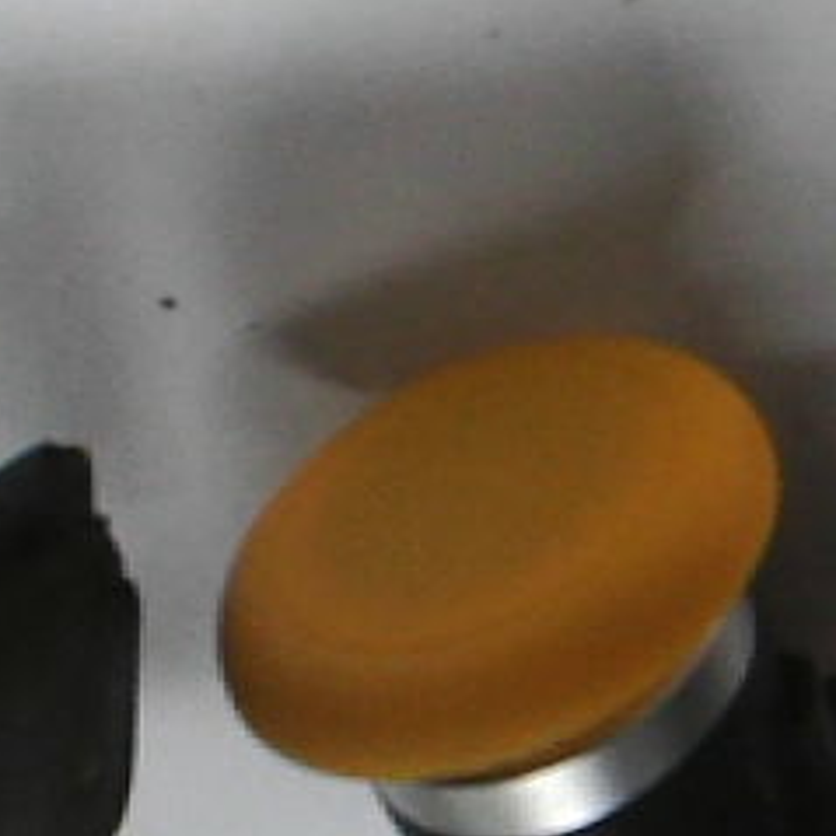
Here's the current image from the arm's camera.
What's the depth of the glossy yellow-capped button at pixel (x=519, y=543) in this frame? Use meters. Approx. 0.107 meters
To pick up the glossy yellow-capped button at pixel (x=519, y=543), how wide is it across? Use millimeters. Approx. 37 millimeters
